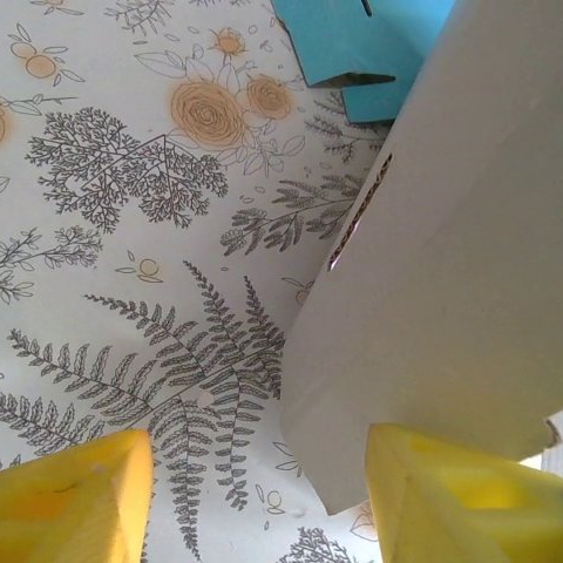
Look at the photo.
Can you tell which is nearer the fingertips, the paper box at pixel (462,321) or the floral cloth at pixel (115,184)? -> Go with the paper box.
